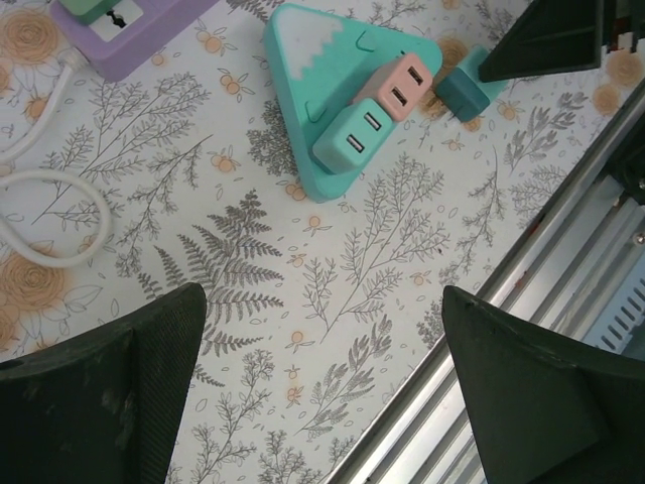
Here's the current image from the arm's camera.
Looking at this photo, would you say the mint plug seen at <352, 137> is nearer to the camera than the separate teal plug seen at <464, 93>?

yes

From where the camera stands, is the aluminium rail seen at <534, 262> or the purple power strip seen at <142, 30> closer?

purple power strip

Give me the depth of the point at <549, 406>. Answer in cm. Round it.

8

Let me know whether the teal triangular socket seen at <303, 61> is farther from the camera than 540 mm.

no

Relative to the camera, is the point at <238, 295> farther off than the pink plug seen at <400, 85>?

yes

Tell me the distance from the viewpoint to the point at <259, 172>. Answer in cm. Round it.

30

